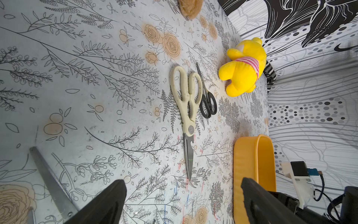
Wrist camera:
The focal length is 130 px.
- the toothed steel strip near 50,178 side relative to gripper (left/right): left
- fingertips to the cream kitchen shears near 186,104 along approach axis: 6 inches
